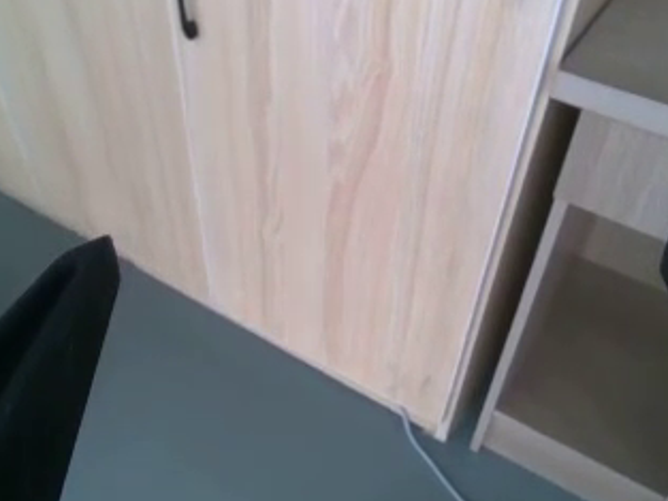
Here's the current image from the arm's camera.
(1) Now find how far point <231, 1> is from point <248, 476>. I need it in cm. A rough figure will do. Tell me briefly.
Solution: ~64 centimeters
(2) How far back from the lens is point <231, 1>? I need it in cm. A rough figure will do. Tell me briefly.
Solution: Around 71 centimeters.
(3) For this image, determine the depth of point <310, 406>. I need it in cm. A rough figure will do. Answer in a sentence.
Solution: The depth is 105 centimeters.
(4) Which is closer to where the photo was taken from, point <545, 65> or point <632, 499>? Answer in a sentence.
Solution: That's point <545, 65>.
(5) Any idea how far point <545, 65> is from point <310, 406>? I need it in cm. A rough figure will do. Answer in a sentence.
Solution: I'd say 64 centimeters.
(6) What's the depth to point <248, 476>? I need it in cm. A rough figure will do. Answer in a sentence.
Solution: That's 98 centimeters.
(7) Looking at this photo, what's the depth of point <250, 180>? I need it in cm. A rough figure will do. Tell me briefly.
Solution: Maybe 86 centimeters.
